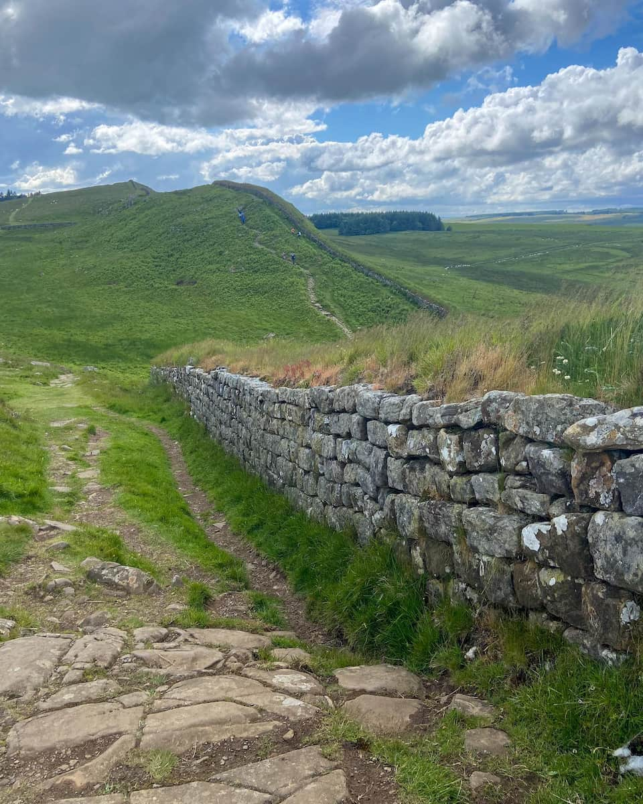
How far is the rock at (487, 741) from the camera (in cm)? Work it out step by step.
Edges: (464, 742), (510, 742)
Actual span ≈ 32.4 cm
Span in the image = 510 - 464 = 46 px
Focal length ≈ 580 px
Depth = focal length × actual span / span in the image = 580 × 32.4 / 46 = 408.5 cm
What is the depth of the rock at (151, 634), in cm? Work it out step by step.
Edges: (133, 634), (168, 634)
Actual span ≈ 36.5 cm
Span in the image = 168 - 133 = 35 px
Depth = focal length × actual span / span in the image = 580 × 36.5 / 35 = 604.9 cm
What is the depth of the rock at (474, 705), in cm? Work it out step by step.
Edges: (450, 702), (495, 714)
Actual span ≈ 36.2 cm
Span in the image = √((495 - 450)² + (714 - 702)²) = 47 px
Depth = focal length × actual span / span in the image = 580 × 36.2 / 47 = 446.7 cm
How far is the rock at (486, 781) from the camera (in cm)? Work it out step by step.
Edges: (469, 786), (500, 778)
Actual span ≈ 20.0 cm
Span in the image = √((500 - 469)² + (786 - 778)²) = 32 px
Depth = focal length × actual span / span in the image = 580 × 20.0 / 32 = 362.5 cm
